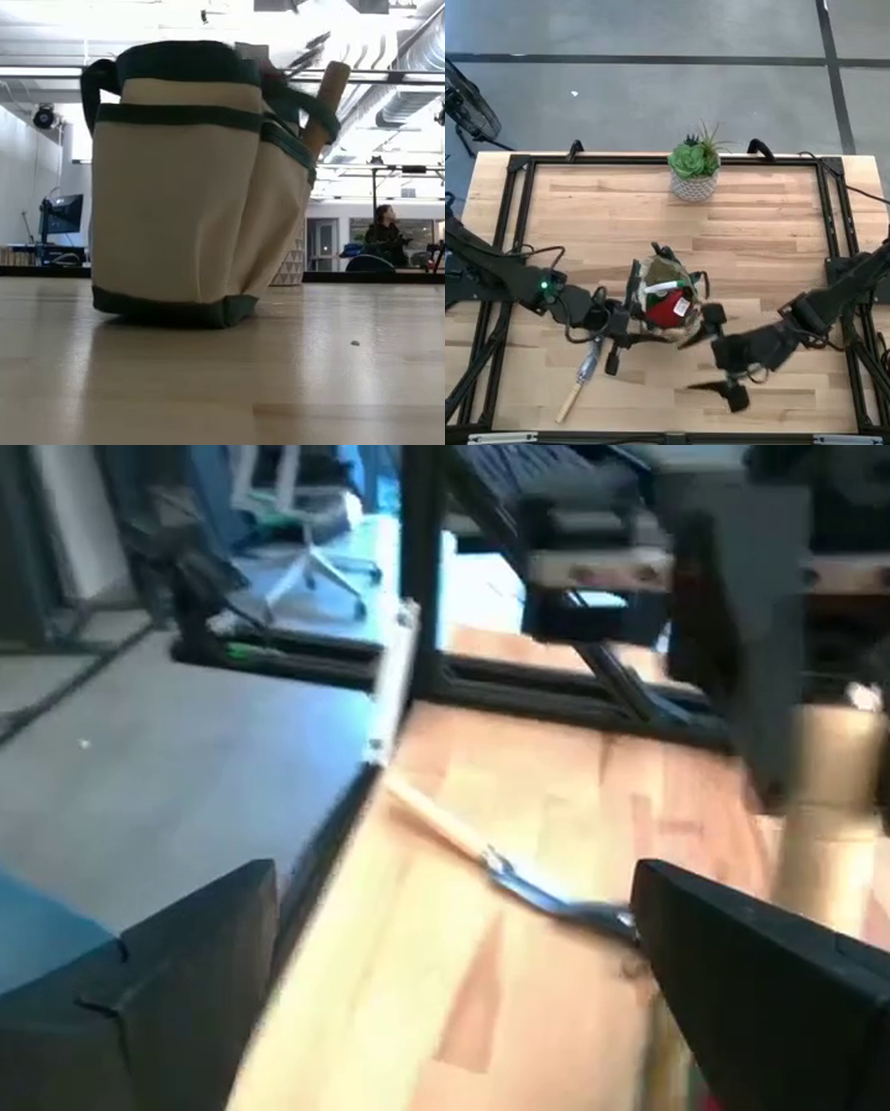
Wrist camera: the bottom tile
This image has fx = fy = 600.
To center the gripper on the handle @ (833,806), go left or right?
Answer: From the hand's current position, the handle @ (833,806) is to the right.
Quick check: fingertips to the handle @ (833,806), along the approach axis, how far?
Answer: The approach-axis offset between the TCP and the handle @ (833,806) is 2.6 cm.
